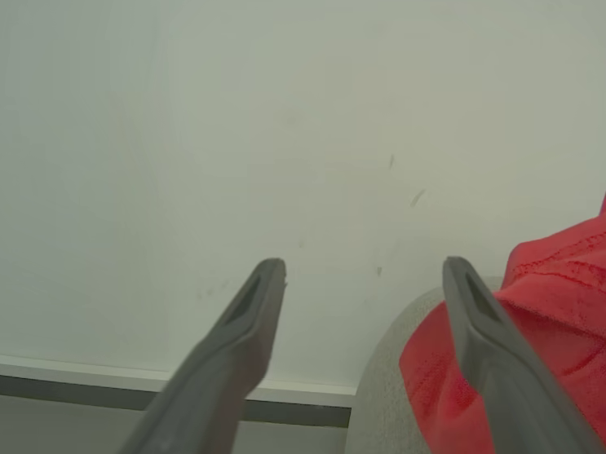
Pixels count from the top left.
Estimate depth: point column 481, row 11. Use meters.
It's roughly 0.343 m from the lens.
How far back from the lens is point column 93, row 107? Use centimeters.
Roughly 43.5 cm from the viewpoint.
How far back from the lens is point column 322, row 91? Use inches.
Maybe 15.4 in.
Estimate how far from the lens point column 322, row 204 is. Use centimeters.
42.8 cm.
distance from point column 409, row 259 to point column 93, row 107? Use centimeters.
Approximately 35.7 cm.
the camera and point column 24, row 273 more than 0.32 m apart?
Yes
